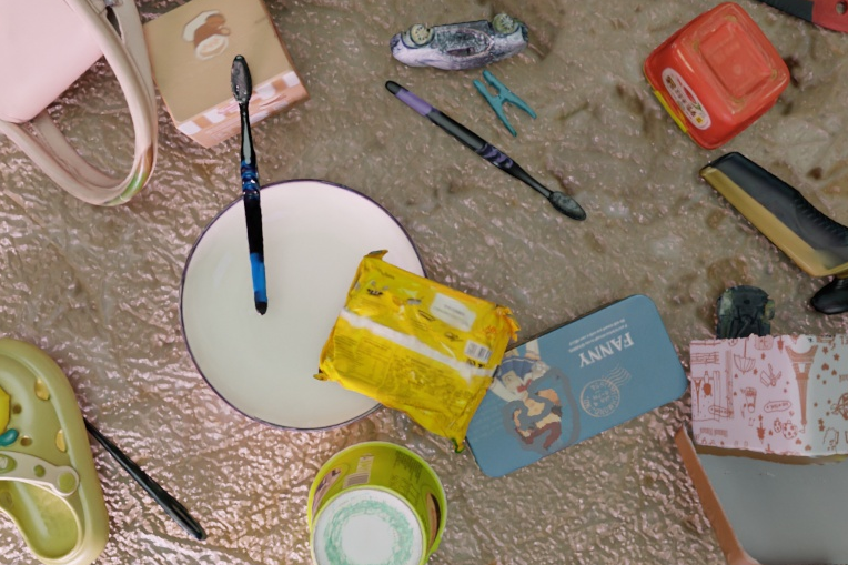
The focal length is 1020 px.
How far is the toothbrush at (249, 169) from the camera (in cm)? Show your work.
Opposite edges: (239, 55), (258, 313)
Actual span parallel to the image plane: about 18.4 cm
Span in the image = sqrt((258 - 239)^2 + (313 - 55)^2) = 259 px
Depth = focal length * actual span / span in the image = 1020 * 18.4 / 259 = 72.5 cm
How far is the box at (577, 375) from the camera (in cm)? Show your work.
Opposite edges: (466, 437), (674, 345)
Actual span parallel to the image plane: about 17.2 cm
Span in the image = sqrt((674 - 466)^2 + (437 - 345)^2) = 227 px
Depth = focal length * actual span / span in the image = 1020 * 17.2 / 227 = 77.3 cm
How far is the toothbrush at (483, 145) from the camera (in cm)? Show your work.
Opposite edges: (386, 81), (585, 218)
Actual span parallel to the image plane: about 18.8 cm
Span in the image = sqrt((585 - 386)^2 + (218 - 81)^2) = 242 px
Depth = focal length * actual span / span in the image = 1020 * 18.8 / 242 = 79.2 cm
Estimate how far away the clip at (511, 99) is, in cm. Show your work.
Opposite edges: (483, 70), (532, 118)
Actual span parallel to the image plane: about 5.3 cm
Span in the image = sqrt((532 - 483)^2 + (118 - 70)^2) = 69 px
Depth = focal length * actual span / span in the image = 1020 * 5.3 / 69 = 78.3 cm
